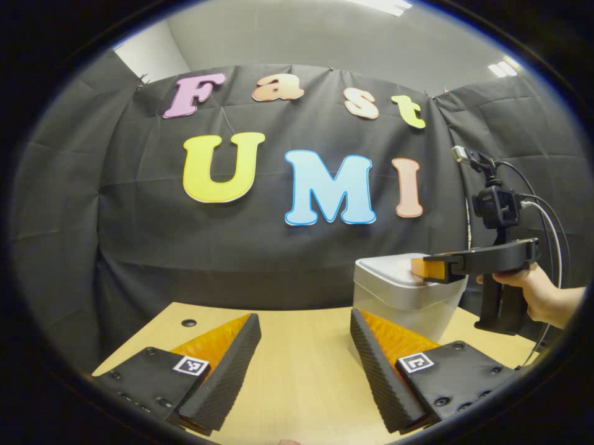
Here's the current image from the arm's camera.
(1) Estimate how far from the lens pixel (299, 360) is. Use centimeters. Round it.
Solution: 39 centimeters
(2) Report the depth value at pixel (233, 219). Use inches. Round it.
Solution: 29 inches
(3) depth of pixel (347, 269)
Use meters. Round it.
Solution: 0.79 meters
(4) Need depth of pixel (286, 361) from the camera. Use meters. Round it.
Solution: 0.39 meters
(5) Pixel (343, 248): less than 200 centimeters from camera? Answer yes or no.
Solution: yes
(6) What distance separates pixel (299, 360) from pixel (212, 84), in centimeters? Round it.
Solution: 142 centimeters
